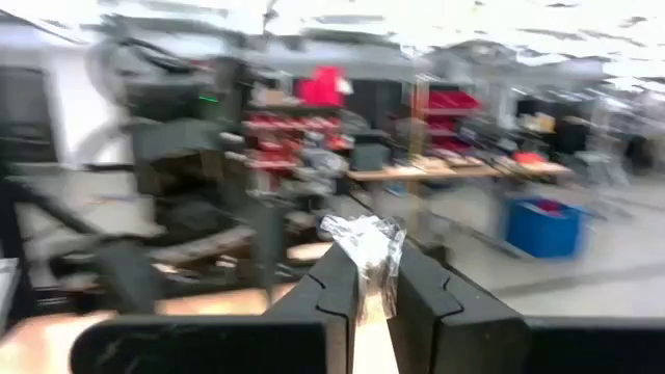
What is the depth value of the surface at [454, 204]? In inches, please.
155.7in.
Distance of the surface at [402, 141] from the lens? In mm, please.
2908mm.
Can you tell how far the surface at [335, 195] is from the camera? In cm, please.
239.6cm.
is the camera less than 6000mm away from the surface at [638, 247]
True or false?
True.
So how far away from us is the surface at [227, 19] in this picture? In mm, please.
4231mm.
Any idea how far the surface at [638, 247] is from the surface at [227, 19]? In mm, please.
5027mm.
